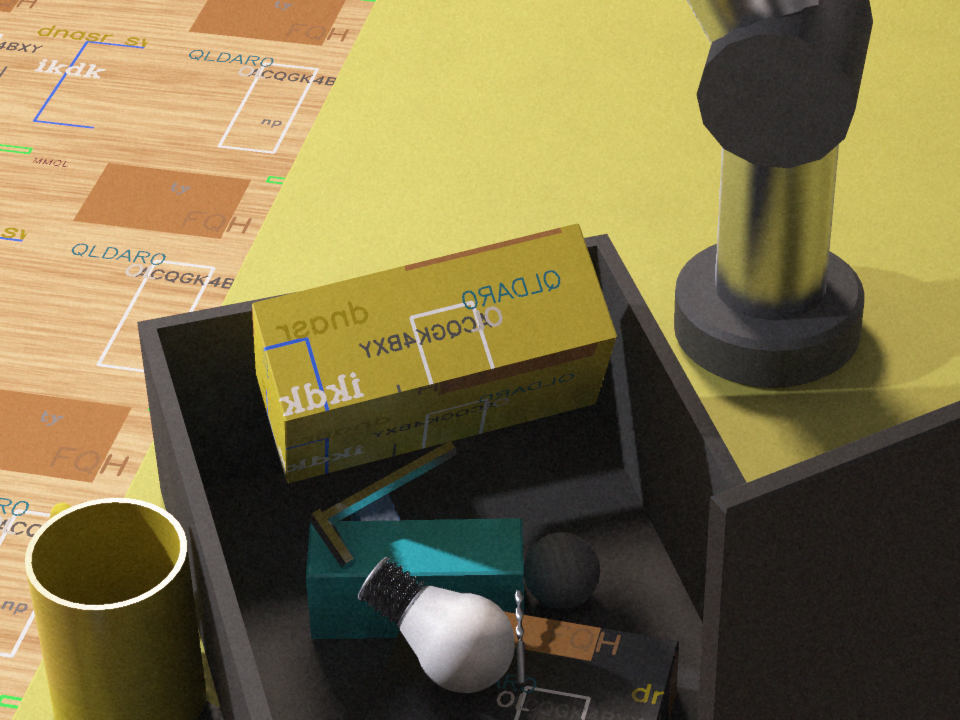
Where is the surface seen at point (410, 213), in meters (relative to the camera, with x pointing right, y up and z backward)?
(-0.045, 0.094, -1.540)

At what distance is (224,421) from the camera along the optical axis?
4.296ft

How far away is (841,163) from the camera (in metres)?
1.574

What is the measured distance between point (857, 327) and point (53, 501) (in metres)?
1.080

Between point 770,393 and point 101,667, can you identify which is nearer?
point 101,667

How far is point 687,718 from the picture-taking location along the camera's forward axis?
1.196 m

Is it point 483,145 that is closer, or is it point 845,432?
point 845,432

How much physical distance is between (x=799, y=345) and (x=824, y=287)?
1.86 inches

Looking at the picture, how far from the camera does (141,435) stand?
2.344 metres

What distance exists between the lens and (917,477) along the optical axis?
2.223 ft

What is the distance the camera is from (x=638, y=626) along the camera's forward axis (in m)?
1.246

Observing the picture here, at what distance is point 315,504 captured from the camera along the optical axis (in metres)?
1.323

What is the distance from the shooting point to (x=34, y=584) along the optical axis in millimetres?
1137

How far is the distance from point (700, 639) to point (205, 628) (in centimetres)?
25.4

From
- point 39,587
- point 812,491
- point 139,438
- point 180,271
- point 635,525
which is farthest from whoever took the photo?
point 180,271

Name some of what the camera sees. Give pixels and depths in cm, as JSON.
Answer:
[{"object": "block", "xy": [420, 553], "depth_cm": 122.4}]

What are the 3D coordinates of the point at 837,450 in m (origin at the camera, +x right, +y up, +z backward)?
(0.099, -0.025, -0.663)

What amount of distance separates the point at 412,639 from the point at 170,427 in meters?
0.165
